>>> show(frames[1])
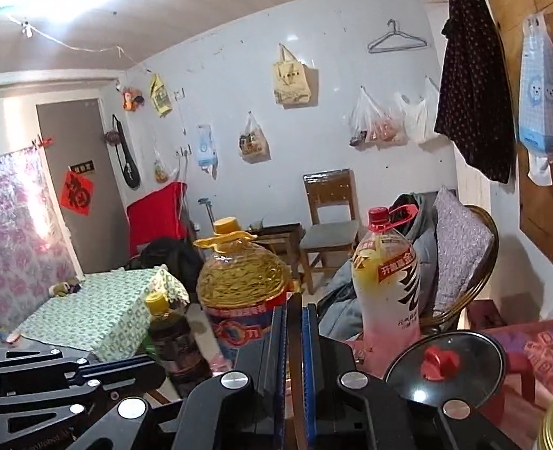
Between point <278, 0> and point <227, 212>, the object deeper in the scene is point <227, 212>.
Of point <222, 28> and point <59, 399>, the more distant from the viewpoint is point <222, 28>.
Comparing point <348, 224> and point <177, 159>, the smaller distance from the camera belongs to point <348, 224>.
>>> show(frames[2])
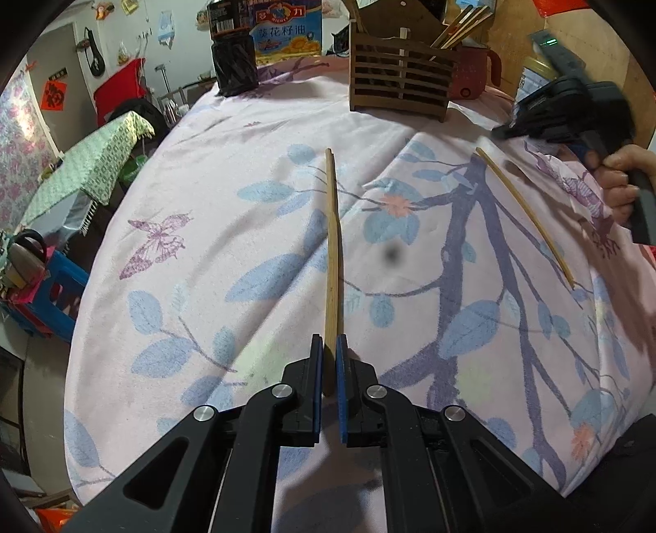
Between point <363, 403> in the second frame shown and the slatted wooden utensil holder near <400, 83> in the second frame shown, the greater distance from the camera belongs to the slatted wooden utensil holder near <400, 83> in the second frame shown.
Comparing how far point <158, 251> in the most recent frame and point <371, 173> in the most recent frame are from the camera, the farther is point <371, 173> in the most recent frame.
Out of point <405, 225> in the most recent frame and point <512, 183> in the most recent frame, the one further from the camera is point <512, 183> in the most recent frame.
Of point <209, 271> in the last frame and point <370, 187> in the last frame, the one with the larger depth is point <370, 187> in the last frame.
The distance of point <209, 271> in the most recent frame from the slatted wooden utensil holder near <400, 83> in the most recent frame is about 1 foot.
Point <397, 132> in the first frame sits 7 feet from the camera.
